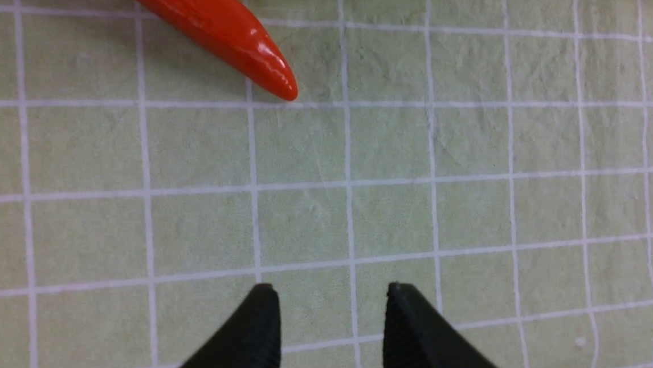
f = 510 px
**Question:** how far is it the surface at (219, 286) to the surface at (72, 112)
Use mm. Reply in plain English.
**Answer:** The actual distance between the surface at (219, 286) and the surface at (72, 112) is close to 101mm.

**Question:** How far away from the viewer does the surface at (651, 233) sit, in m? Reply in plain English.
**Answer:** Measured from the camera, the surface at (651, 233) is 0.318m away.

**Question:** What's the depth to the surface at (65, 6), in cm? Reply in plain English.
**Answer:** The surface at (65, 6) is at a depth of 22.6cm.

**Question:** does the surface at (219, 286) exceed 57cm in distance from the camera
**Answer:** no

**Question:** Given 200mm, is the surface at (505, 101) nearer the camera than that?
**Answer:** no

